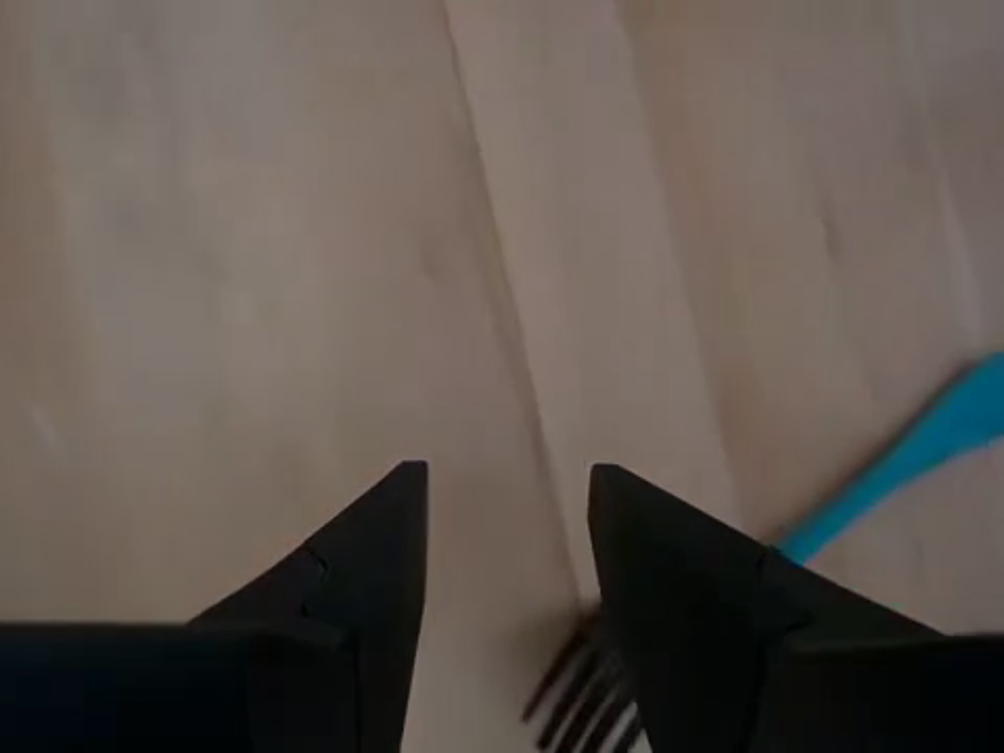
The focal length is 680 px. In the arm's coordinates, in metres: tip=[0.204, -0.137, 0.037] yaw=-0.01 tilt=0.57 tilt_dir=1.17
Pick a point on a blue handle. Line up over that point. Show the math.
Blue handle: pixel (984, 408)
Spot straight below the gripper: (452, 501)
Gap right in the picture ≈ 0.159 m
Gap up in the picture ≈ 0.025 m
Picture right, in the arm's axes = (cos(yaw), sin(yaw)) = (cos(-0.01), sin(-0.01)) = (1.000, -0.010)
Picture up, in the arm's axes = (-sin(yaw), cos(yaw)) = (0.010, 1.000)
Move = gap right × picture right + gap up × picture up = 0.159 × (1.000, -0.010) + 0.025 × (0.010, 1.000) = (0.159, 0.023) m
Target = tip + move = (0.204, -0.137) + (0.159, 0.023) = (0.363, -0.114) m
Length of the move = √(0.159² + 0.023²) = 0.161 m
Lined up to begin with (within 0.02 m)? 0.161 ≥ 0.02, so no
